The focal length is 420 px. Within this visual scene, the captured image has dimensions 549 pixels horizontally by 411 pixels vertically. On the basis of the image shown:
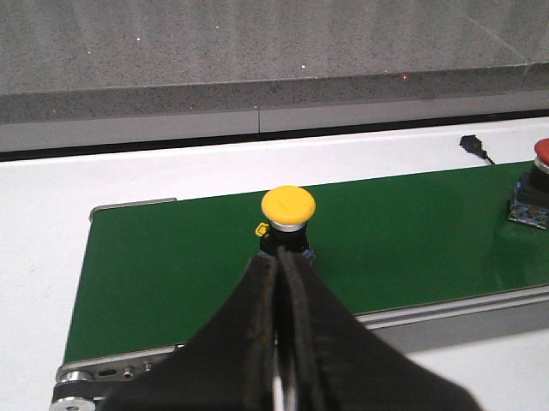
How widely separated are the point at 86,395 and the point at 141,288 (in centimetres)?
8.4

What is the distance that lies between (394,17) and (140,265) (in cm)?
58.7

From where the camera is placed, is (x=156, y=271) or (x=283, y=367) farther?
(x=156, y=271)

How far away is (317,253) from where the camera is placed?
0.359 meters

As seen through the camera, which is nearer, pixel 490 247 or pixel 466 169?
pixel 490 247

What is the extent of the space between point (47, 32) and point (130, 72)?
20.3 cm

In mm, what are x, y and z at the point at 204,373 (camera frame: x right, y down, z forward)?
(-10, 27, 62)

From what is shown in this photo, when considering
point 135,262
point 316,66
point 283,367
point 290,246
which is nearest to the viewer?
point 283,367

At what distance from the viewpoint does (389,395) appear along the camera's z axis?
58 millimetres

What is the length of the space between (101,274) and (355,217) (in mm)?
225

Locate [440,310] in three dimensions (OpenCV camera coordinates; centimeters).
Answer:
(12.7, 9.6, 32.6)

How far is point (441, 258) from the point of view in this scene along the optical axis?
1.169 feet

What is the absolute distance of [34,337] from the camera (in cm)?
37.2

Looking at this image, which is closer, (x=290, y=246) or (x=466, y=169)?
(x=290, y=246)

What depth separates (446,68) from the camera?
565 mm

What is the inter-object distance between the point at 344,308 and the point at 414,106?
578 mm

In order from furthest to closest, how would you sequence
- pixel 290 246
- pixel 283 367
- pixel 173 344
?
1. pixel 290 246
2. pixel 173 344
3. pixel 283 367

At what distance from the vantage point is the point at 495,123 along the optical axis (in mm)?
640

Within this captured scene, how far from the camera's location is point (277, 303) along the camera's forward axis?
111mm

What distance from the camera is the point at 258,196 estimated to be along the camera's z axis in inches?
16.21

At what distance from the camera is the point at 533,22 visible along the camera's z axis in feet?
2.293

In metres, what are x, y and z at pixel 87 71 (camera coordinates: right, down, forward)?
(-0.243, -0.148, 0.546)

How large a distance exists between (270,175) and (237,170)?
0.045m
